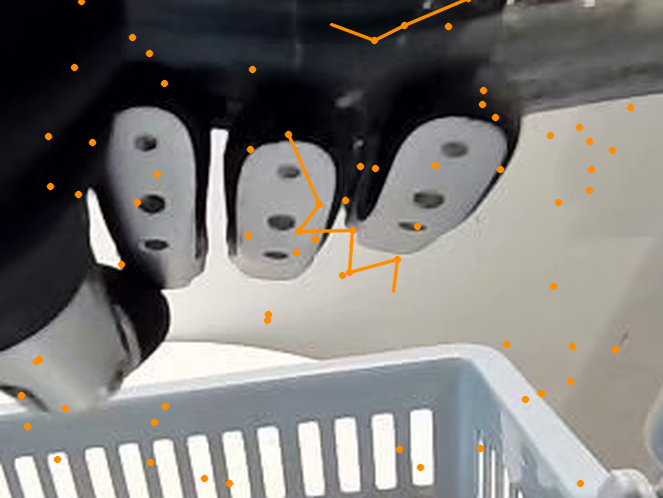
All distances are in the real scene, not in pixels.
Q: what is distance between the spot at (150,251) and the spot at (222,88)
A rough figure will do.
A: Approximately 3 centimetres
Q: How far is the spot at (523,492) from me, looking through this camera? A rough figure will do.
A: Approximately 20 centimetres
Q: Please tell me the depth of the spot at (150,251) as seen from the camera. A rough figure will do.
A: Approximately 9 centimetres
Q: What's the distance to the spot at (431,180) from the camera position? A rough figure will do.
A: Approximately 9 centimetres
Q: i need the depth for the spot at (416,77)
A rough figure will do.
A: Approximately 8 centimetres
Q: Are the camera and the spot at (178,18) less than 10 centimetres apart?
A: Yes
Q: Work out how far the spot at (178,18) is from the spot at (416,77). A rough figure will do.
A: Approximately 3 centimetres
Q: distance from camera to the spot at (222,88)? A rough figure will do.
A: Approximately 8 centimetres
